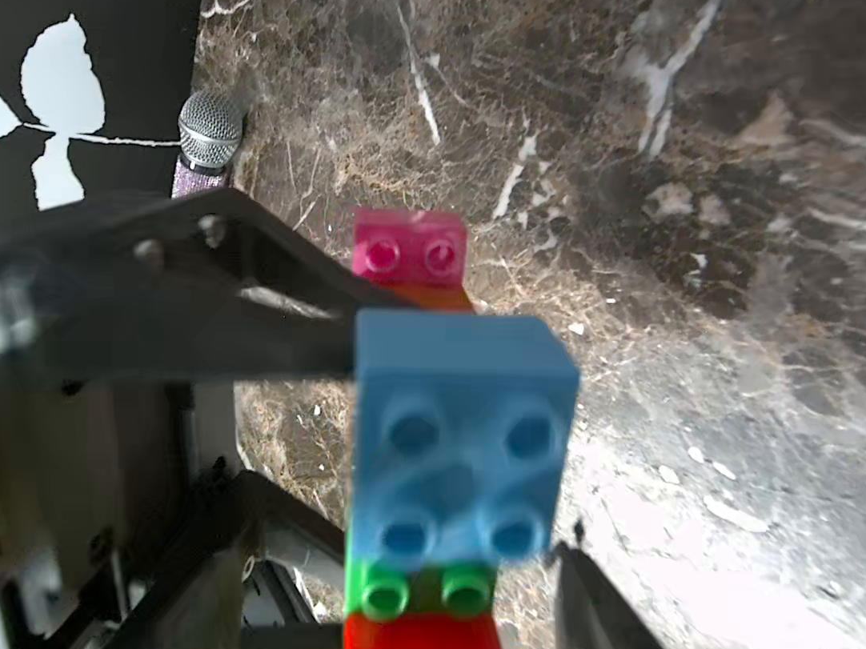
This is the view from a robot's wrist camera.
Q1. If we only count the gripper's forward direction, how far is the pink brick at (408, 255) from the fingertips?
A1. roughly 6.2 centimeters

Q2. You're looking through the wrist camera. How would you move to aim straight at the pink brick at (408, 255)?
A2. right by 0.4 centimeters, up by 3.0 centimeters

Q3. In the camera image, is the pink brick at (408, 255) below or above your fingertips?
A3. above

